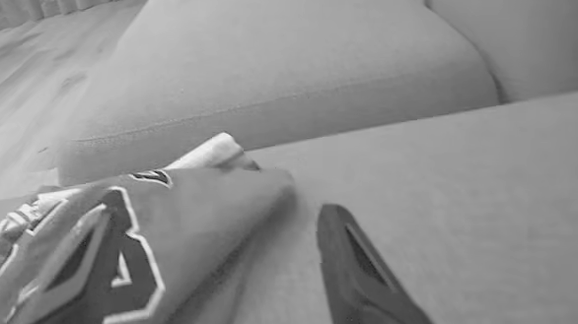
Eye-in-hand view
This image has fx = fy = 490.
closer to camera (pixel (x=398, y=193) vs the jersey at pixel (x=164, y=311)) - The jersey at pixel (x=164, y=311).
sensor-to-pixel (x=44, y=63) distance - 233.4 cm.
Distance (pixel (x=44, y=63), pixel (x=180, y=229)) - 247.0 cm.
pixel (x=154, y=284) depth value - 20.5 cm.
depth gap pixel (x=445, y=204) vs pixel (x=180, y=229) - 5.7 cm.
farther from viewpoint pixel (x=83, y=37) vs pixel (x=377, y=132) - Pixel (x=83, y=37).
